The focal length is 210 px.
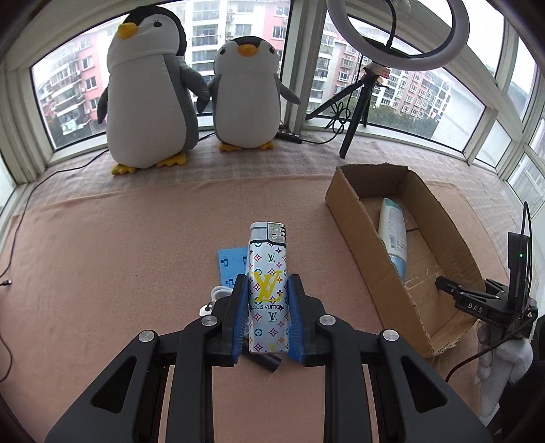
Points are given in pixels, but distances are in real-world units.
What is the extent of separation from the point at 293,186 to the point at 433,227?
238 mm

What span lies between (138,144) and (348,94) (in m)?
0.406

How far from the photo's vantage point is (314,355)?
2.41 inches

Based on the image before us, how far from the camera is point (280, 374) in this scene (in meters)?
0.159

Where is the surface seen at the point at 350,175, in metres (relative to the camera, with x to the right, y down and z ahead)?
(0.114, -0.070, 0.271)

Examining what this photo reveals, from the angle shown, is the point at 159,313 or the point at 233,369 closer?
the point at 233,369

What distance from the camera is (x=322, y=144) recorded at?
408 mm

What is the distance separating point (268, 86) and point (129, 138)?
9.40 inches

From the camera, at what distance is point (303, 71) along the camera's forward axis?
1.025 feet

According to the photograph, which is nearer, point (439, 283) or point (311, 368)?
point (311, 368)

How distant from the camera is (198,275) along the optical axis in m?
0.213

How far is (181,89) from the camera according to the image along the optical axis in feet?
0.849

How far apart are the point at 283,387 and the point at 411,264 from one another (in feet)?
0.748

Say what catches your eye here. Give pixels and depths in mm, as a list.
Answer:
- blanket (119,256): 211 mm

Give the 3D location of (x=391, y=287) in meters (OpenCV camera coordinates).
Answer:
(0.120, 0.060, 0.173)

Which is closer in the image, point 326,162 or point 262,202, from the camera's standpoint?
point 262,202

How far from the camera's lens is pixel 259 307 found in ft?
0.353

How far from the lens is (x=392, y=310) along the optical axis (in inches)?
6.80
